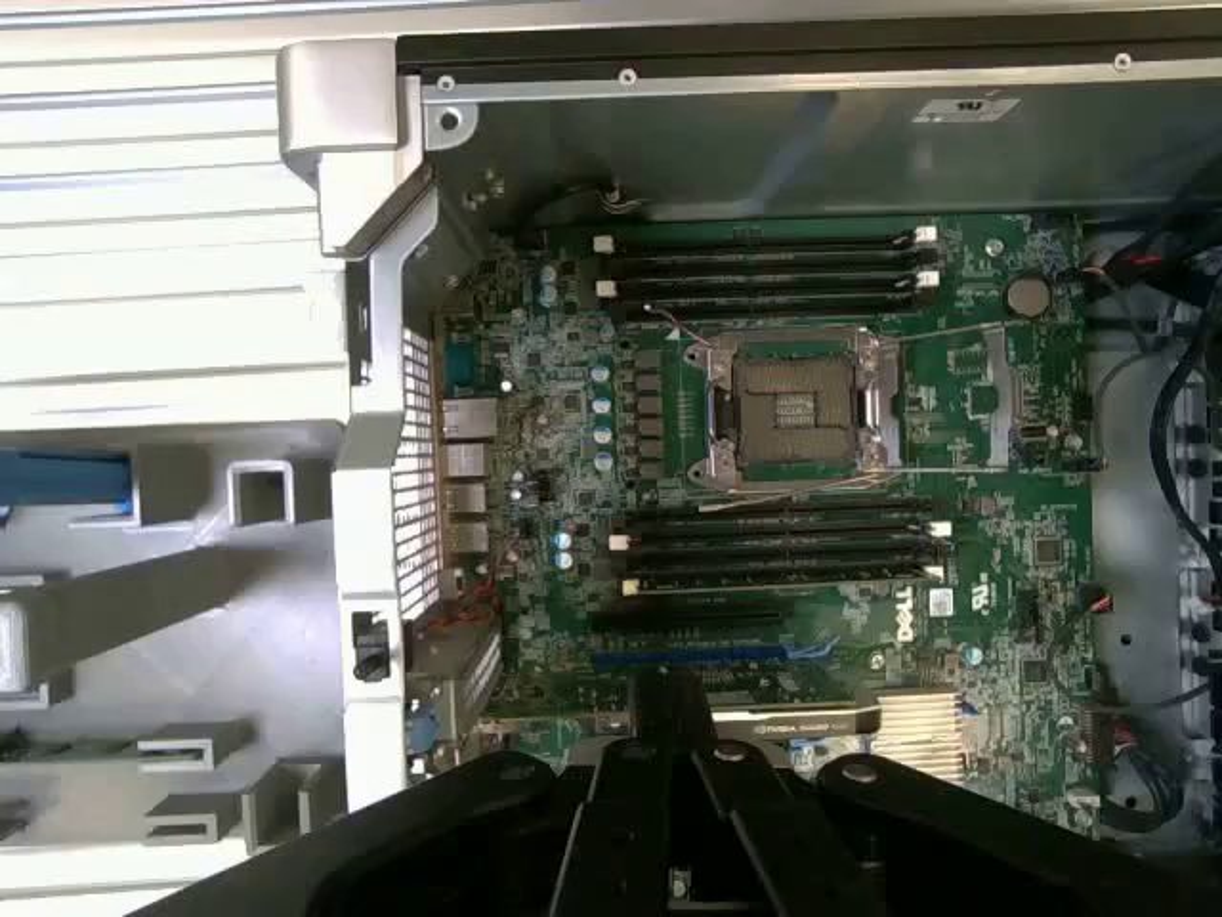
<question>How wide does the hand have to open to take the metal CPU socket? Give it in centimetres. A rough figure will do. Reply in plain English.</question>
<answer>The breadth of the metal CPU socket is about 8 cm.</answer>
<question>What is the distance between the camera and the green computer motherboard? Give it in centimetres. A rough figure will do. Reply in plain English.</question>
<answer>The estimated depth of the green computer motherboard from the camera is 36 cm.</answer>
